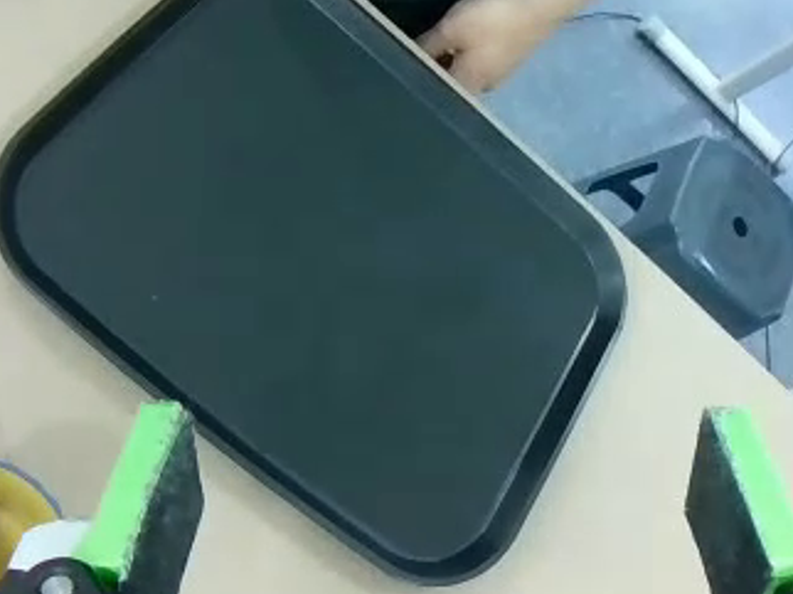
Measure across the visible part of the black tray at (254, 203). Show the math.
Real span ≈ 34.6 cm
Opposite edges: (95, 63), (554, 455)
Span in the image = √((554 - 95)² + (455 - 63)²) = 604 px
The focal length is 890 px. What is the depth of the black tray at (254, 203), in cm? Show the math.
Depth = focal length × real span / span in the image = 890 × 34.6 / 604 = 51.0 cm
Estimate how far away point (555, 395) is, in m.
0.54
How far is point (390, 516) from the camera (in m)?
0.46
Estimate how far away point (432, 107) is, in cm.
56.4
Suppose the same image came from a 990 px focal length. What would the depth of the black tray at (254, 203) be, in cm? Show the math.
Depth = focal length × real span / span in the image = 990 × 34.6 / 604 = 56.7 cm
